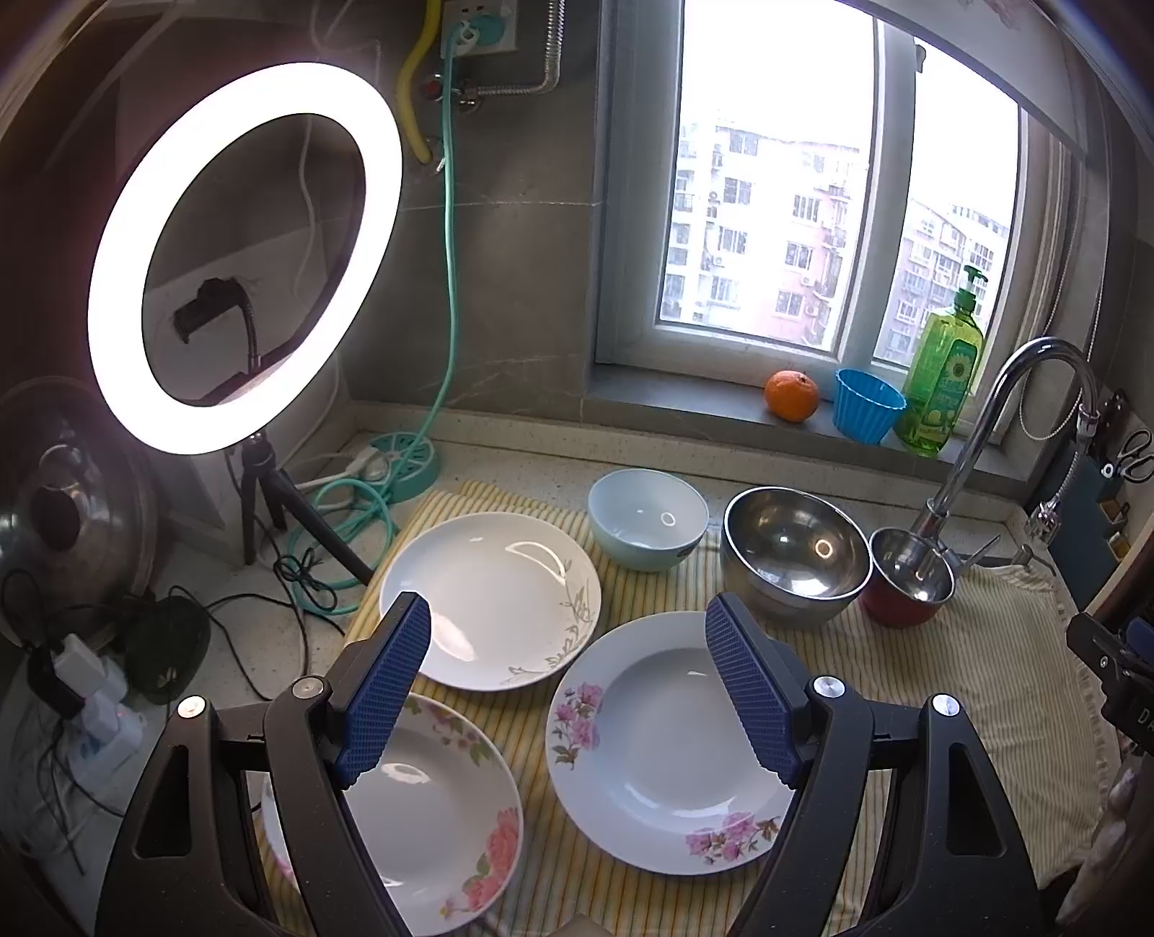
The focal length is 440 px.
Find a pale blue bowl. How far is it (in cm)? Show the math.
Pixel: (648, 517)
Edges: (587, 501), (701, 538)
Apparent span = sqrt((701 - 587)^2 + (538 - 501)^2) = 120 px
Actual span ≈ 10.7 cm
Depth = focal length * actual span / apparent span = 440 * 10.7 / 120 = 39.2 cm
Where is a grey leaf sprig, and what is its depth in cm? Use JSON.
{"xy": [580, 612], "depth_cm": 34.6}
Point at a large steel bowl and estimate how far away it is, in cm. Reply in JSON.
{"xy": [794, 552], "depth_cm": 37.7}
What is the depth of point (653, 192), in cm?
48.0
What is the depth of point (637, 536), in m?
0.41
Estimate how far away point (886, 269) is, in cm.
46.1
